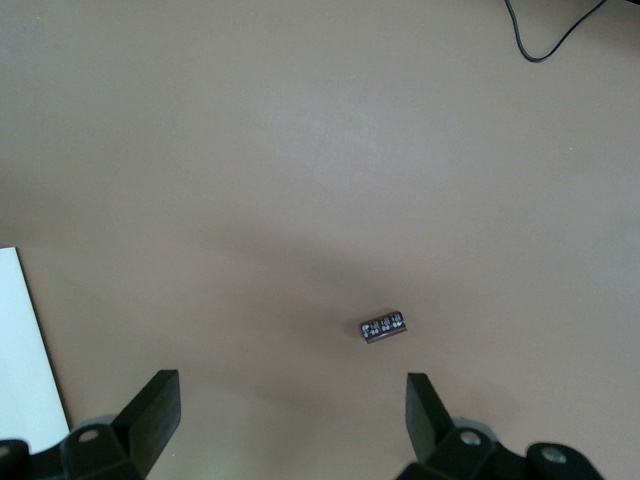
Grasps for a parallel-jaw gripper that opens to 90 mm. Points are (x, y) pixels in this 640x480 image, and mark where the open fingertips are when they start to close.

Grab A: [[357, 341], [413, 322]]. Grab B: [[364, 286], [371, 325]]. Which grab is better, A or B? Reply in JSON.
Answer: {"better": "A", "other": "finger_hits_object"}

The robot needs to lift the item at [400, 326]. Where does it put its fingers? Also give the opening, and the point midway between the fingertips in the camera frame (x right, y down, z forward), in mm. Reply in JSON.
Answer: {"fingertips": [[377, 310], [387, 339]], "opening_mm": 47, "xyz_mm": [89, 125, 576]}

